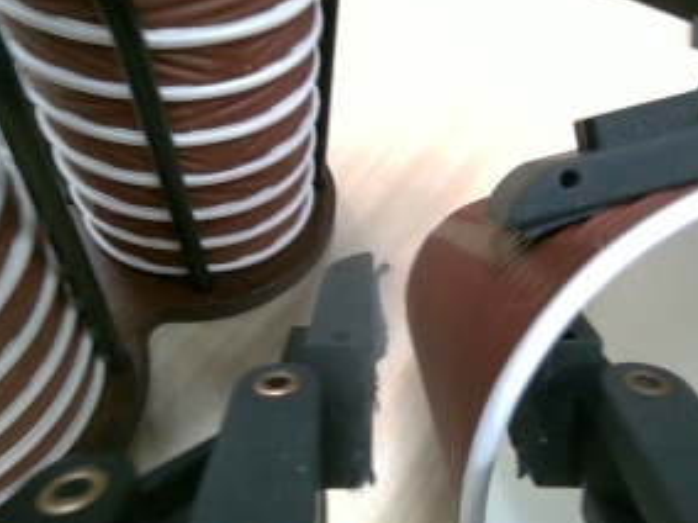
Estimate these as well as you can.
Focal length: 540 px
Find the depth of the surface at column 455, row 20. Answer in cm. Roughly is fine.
34 cm from the camera.
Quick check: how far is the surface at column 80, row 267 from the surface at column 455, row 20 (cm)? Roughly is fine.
About 29 cm, straight-line.
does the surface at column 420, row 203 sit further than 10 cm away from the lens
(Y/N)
Y
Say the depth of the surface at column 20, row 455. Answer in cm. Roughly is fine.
It's about 13 cm away.
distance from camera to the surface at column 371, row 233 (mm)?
226 mm, roughly.
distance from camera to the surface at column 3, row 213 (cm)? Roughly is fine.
11 cm or so.
